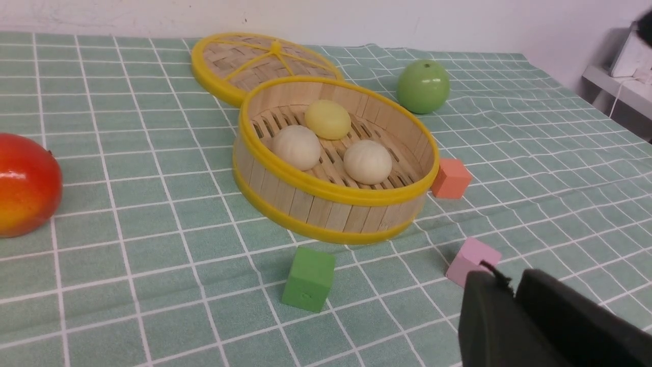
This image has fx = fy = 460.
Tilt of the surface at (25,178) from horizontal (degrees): 51 degrees
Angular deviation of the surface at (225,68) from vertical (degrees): 78 degrees
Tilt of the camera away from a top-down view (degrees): 53 degrees
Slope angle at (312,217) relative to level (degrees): 90 degrees
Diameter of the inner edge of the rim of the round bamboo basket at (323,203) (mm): 207 millimeters
